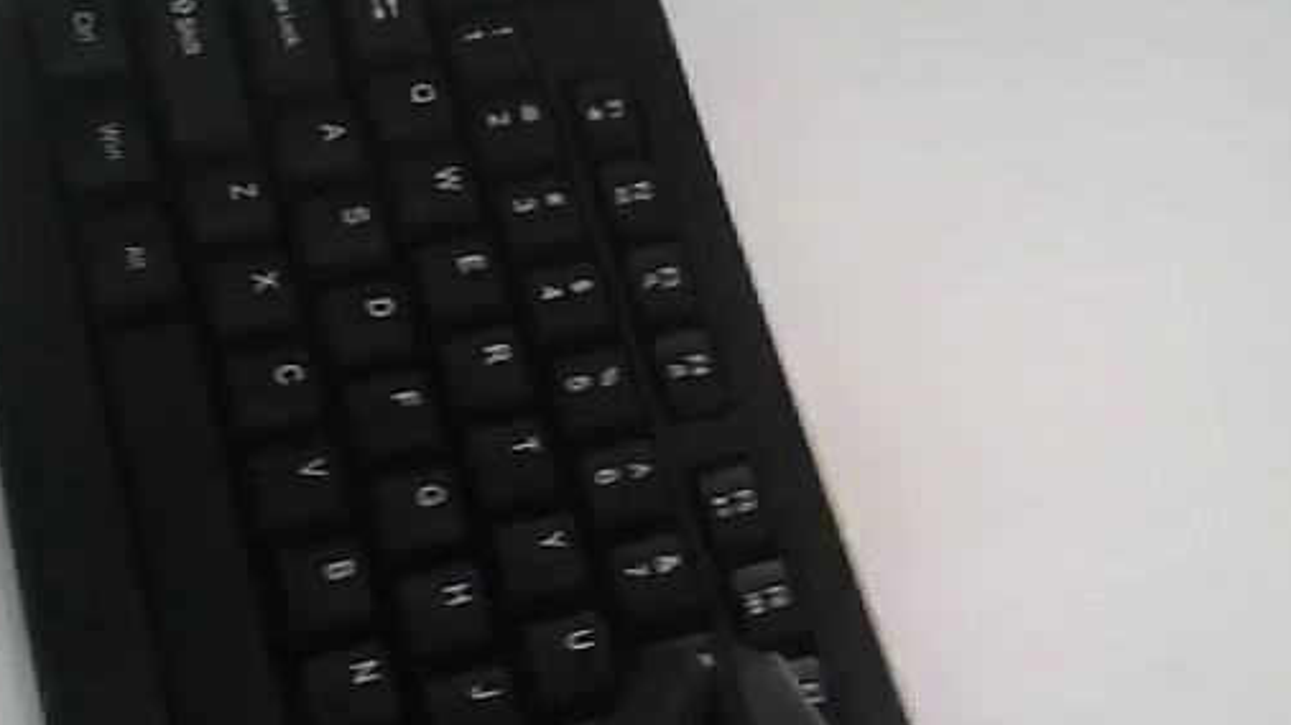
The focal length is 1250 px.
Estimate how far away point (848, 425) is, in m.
0.270
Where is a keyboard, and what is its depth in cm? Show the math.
Pixel: (368, 407)
Endpoints: (16, 557), (764, 317)
Size in pixels = sqrt((764 - 16)**2 + (557 - 317)**2) = 786 px
Physical size ~ 14.5 cm
Depth = focal length * physical size / size in pixels = 1250 * 14.5 / 786 = 23.1 cm
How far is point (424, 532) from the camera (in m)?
0.229
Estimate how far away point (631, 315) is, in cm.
24.9
